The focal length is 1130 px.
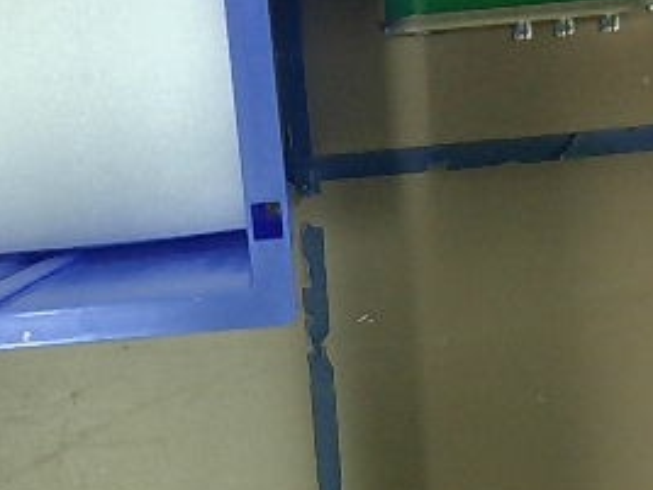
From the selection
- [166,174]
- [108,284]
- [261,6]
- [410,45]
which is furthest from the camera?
[410,45]

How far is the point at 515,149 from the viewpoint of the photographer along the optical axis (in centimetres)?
44.8

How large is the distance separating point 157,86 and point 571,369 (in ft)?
0.65

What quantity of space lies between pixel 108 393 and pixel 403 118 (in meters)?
0.16

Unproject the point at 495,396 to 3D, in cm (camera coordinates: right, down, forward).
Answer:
(6.9, 6.1, 45.7)

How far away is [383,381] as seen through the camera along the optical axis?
456mm

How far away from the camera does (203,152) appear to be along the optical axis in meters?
0.41

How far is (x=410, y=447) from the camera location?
0.46m

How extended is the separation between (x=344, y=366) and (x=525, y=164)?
10.6 centimetres

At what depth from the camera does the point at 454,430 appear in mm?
458

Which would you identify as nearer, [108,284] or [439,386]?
[108,284]

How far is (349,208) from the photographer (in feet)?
1.48

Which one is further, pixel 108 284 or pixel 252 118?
pixel 108 284

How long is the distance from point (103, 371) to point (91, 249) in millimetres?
62

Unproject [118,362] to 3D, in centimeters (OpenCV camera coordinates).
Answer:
(-8.5, 4.8, 45.4)

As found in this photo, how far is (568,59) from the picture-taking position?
17.52 inches

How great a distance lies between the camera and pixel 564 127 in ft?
1.47

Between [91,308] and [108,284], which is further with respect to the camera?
[108,284]

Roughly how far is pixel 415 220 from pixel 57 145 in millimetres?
141

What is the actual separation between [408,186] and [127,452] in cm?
15.7

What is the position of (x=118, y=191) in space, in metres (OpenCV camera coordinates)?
(-0.076, -0.019, 0.412)

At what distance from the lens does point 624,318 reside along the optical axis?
0.45 meters

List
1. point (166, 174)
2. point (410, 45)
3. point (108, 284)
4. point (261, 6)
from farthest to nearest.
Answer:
point (410, 45) > point (166, 174) > point (108, 284) > point (261, 6)
